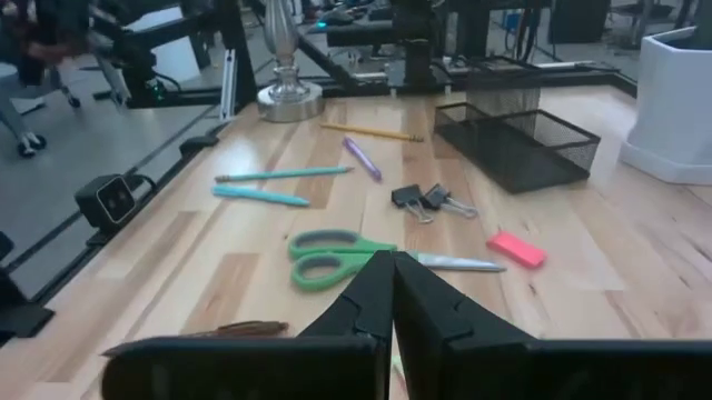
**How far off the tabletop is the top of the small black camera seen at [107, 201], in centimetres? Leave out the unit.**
5.2

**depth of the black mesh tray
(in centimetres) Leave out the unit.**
40.9

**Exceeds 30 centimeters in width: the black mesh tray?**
No.

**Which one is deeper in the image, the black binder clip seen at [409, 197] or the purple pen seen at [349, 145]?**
purple pen

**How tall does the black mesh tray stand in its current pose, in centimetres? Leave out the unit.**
4.8

